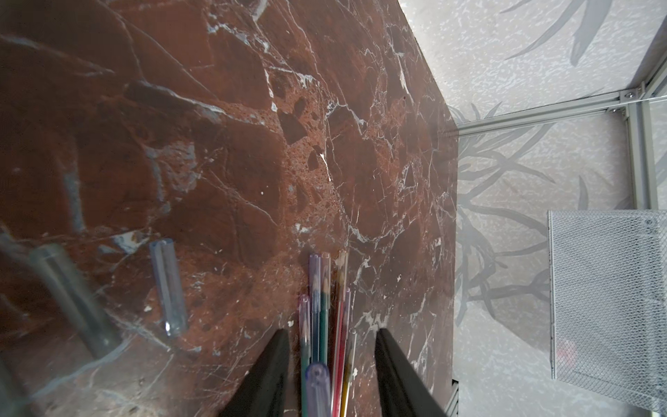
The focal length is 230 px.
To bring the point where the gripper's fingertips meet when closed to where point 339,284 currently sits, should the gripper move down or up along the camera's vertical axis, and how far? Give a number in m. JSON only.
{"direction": "down", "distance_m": 0.020}

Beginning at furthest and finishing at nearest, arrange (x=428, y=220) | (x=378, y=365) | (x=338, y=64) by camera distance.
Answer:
1. (x=428, y=220)
2. (x=338, y=64)
3. (x=378, y=365)

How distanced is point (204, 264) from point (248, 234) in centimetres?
3.2

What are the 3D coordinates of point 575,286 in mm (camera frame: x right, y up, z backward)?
(573, -173, -546)

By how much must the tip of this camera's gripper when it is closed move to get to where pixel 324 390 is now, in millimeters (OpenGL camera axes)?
(-6, -93, -100)

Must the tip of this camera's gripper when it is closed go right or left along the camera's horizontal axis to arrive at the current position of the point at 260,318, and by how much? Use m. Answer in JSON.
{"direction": "left", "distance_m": 0.050}

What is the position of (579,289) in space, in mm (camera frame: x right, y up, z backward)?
(581, -180, -544)

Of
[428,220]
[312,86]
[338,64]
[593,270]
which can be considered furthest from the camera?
[593,270]

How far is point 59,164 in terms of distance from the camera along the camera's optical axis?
0.308ft

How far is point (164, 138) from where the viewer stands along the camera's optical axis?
122 mm

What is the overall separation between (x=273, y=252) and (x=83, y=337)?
101mm

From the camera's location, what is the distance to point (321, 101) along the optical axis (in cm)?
21.9

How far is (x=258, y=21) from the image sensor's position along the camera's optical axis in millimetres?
166

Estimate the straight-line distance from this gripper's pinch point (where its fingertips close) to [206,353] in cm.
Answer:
9.0

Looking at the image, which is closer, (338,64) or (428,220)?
(338,64)

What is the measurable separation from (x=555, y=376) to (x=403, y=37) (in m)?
0.701

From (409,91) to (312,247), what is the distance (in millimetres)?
324

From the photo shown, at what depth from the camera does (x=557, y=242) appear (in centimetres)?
51.8

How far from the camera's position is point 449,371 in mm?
607

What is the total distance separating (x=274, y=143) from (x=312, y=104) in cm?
6.0

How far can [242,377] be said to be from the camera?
15.5 cm

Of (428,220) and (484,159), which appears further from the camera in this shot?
(484,159)

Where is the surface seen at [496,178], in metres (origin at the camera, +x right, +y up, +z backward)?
(0.498, 0.083, -0.702)

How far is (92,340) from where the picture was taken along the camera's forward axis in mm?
100

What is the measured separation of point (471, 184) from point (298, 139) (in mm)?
719

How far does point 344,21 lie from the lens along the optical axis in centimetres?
25.0

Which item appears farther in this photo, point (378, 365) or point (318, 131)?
point (318, 131)
